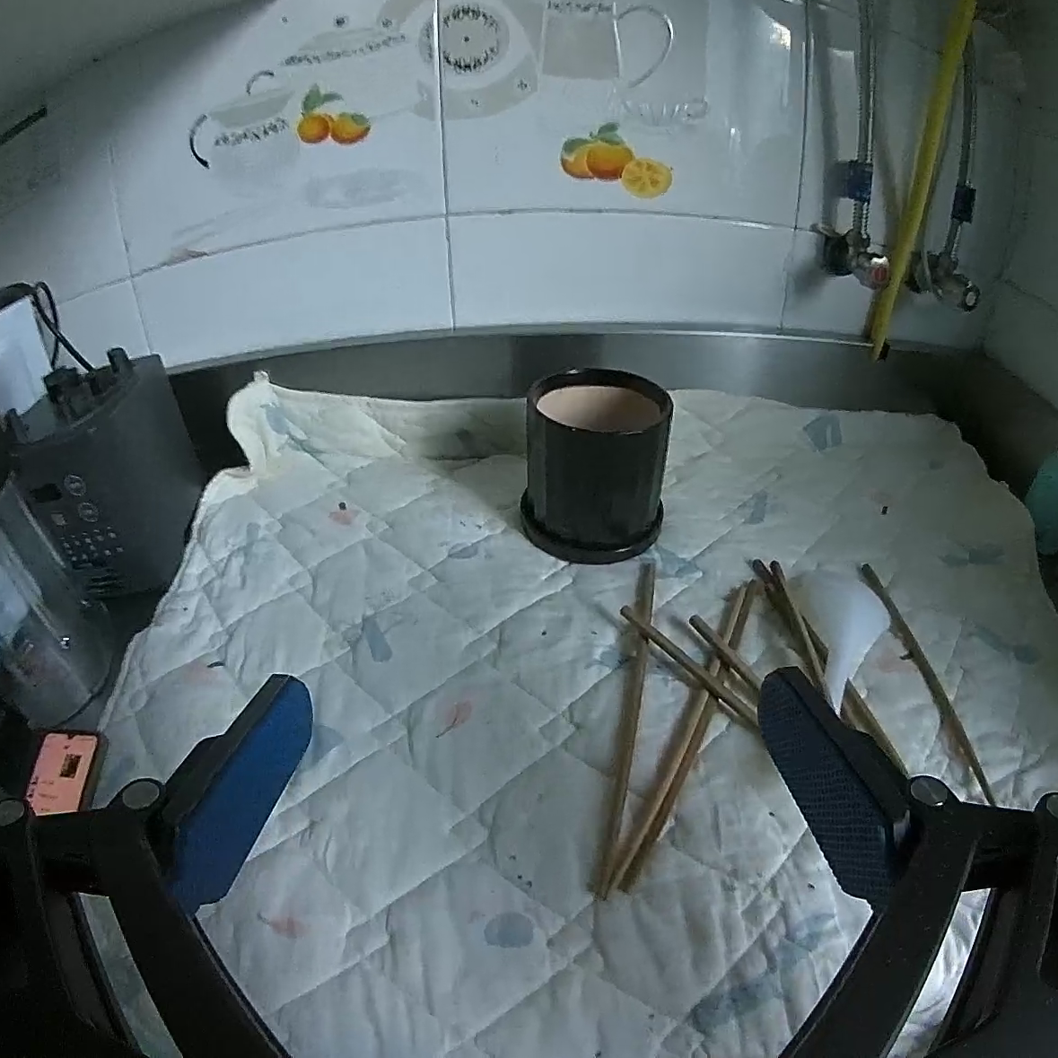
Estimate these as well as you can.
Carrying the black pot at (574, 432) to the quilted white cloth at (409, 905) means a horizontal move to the left in the frame.
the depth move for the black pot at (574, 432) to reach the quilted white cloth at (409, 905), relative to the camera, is closer
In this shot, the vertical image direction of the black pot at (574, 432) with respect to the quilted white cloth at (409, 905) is up.
